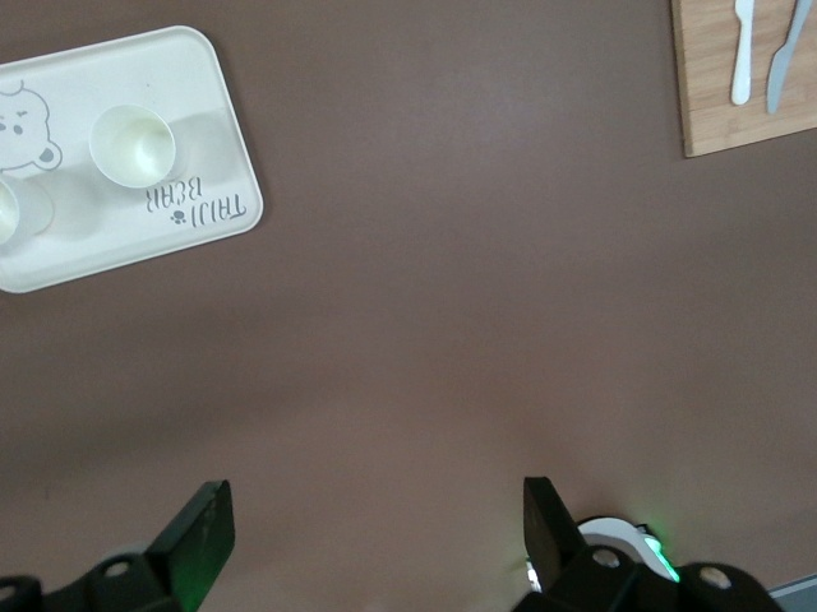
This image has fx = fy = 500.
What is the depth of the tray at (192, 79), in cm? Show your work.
True span ≈ 22.6 cm
Edges: (82, 48), (136, 262)
Apparent span = sqrt((136 - 82)^2 + (262 - 48)^2) = 221 px
Distance = focal length * true span / apparent span = 500 * 22.6 / 221 = 51.1 cm
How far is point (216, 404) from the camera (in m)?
0.610
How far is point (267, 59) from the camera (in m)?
0.538
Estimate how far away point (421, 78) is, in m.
0.565
